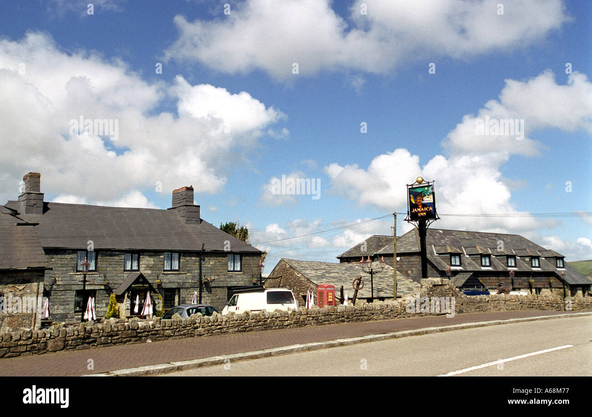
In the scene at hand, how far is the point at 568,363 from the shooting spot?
33.3 feet

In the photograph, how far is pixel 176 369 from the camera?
10.3 metres

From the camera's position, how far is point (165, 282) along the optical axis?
34.0m

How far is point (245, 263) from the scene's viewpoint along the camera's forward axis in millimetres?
38438

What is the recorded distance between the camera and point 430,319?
69.3ft

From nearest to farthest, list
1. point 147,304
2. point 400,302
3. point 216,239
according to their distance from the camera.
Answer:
point 400,302 → point 147,304 → point 216,239

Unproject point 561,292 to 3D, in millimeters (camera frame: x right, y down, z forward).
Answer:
(33425, 10626, 56750)

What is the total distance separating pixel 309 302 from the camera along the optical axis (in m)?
28.2

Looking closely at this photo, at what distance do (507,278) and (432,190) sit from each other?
25241mm

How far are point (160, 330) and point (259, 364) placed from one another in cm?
453

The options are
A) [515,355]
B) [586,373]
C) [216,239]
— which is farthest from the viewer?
[216,239]

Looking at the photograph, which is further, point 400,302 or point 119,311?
point 119,311

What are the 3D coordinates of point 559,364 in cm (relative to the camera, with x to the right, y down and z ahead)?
(583, 344, 996)

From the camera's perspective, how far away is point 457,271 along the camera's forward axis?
47625 millimetres

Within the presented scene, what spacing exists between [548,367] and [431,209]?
23474mm

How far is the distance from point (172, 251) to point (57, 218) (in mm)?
8535

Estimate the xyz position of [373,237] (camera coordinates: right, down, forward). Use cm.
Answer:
(954, 363, 5575)

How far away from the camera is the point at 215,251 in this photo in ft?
120

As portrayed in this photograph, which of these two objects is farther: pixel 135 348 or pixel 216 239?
pixel 216 239

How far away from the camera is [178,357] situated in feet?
37.3

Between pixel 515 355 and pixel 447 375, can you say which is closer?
pixel 447 375
